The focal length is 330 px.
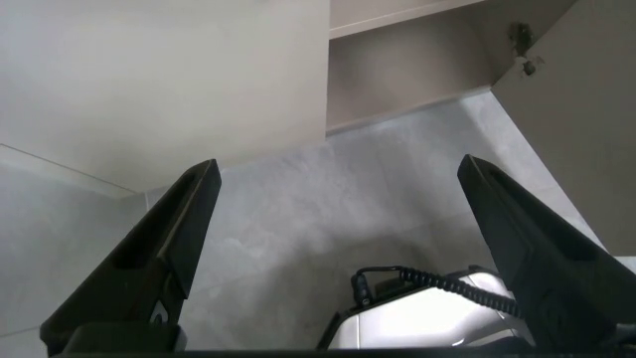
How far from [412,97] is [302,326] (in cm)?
52.4

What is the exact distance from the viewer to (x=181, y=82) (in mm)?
360

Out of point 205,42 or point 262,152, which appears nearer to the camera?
point 205,42

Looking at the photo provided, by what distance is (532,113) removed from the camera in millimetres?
597

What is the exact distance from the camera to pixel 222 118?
0.464 metres

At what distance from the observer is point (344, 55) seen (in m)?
0.658

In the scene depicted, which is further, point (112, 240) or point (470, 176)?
point (112, 240)

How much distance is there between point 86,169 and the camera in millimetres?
483

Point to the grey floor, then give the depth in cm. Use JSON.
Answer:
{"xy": [329, 220], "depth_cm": 72.9}

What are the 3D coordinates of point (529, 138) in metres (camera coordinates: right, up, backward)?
(0.416, 0.086, -0.631)

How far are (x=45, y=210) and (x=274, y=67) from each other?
0.377 m

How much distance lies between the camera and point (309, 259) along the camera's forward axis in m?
0.711

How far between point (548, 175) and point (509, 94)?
25.2cm

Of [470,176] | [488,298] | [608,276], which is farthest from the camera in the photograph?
[488,298]

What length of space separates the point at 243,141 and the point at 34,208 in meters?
0.303

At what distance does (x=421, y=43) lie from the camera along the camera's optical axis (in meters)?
0.669

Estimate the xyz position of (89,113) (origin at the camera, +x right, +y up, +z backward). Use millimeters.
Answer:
(-254, 77, -362)

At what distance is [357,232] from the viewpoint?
725mm
